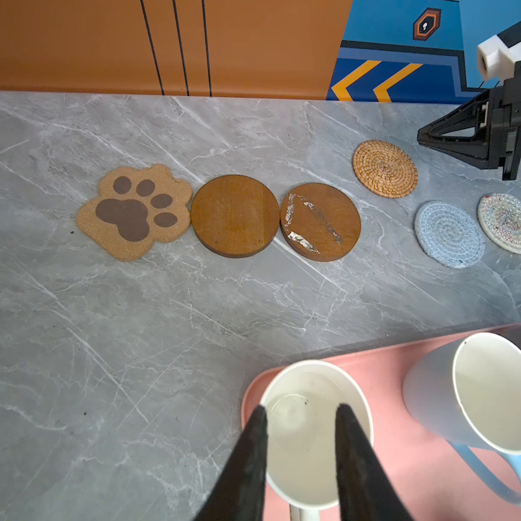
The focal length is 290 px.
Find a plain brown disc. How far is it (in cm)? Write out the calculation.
Location: (233, 205)
Edge pixels: (191, 216), (278, 216)
Size in pixels = 278 - 191 = 87 px
True size ≈ 10.4 cm
Distance = focal length × true size / size in pixels = 290 × 10.4 / 87 = 34.7 cm
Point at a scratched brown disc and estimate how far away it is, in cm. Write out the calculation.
Location: (320, 215)
Edge pixels: (285, 198), (353, 246)
Size in pixels = √((353 - 285)² + (246 - 198)²) = 83 px
True size ≈ 10.7 cm
Distance = focal length × true size / size in pixels = 290 × 10.7 / 83 = 37.4 cm
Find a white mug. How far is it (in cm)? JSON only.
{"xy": [473, 391], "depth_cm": 29.1}
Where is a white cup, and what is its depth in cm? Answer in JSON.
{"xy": [305, 393], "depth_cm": 28.3}
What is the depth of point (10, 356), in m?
0.268
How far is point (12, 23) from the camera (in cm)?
35.3
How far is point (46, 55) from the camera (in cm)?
38.8
